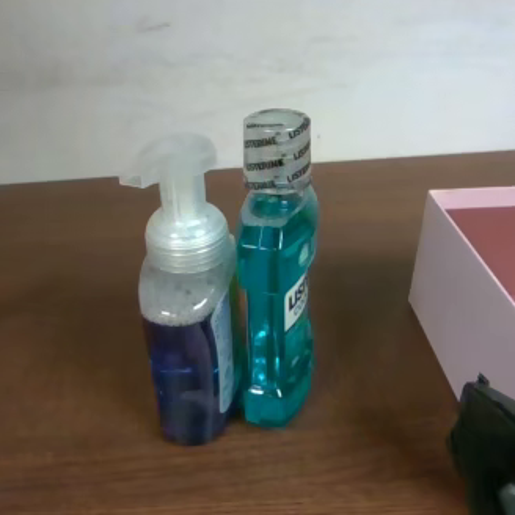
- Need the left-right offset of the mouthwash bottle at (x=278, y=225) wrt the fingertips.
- Right by 3.2 cm
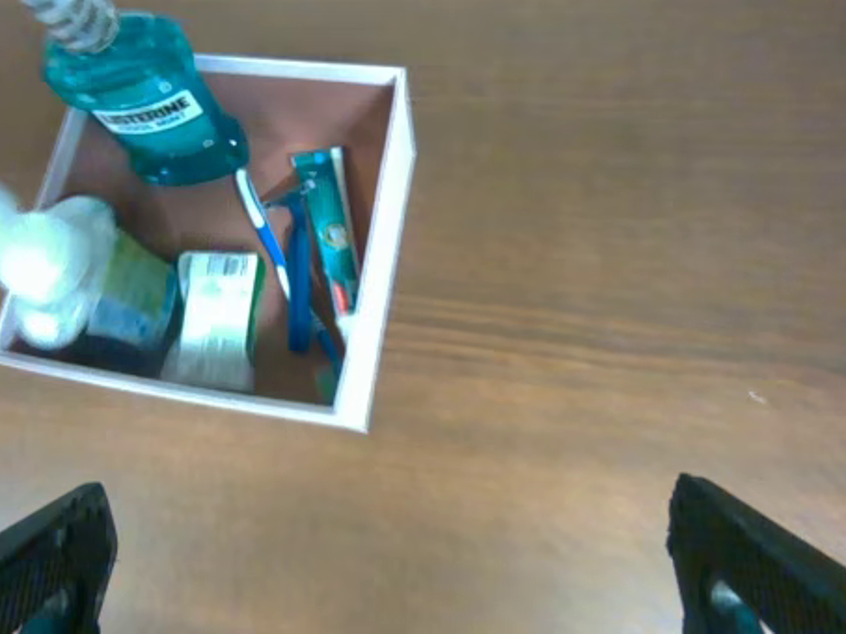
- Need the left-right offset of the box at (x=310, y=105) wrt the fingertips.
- Left by 3.9 cm
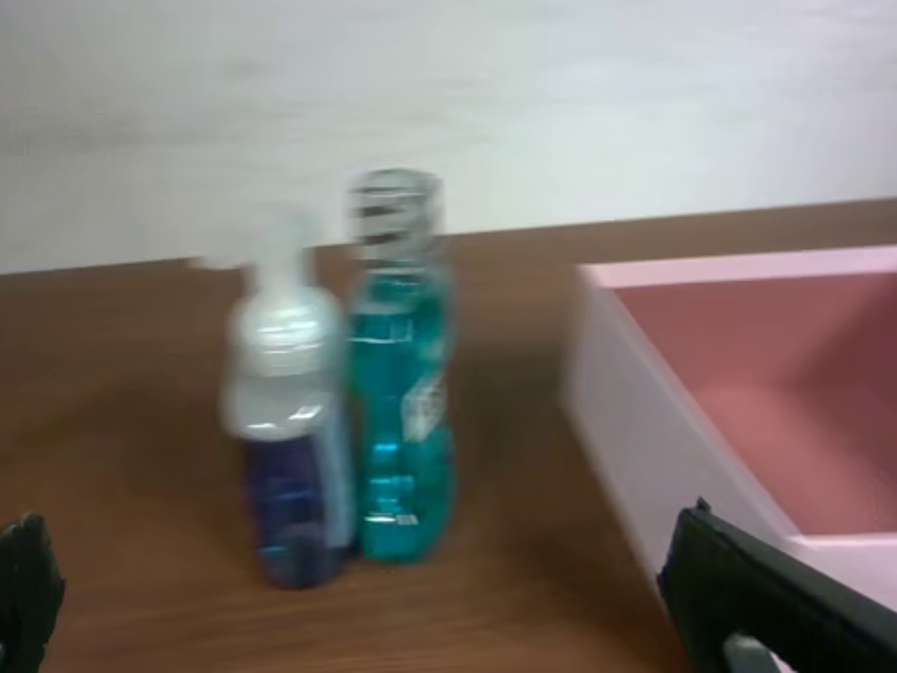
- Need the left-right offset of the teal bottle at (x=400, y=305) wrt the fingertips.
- Right by 1.4 cm
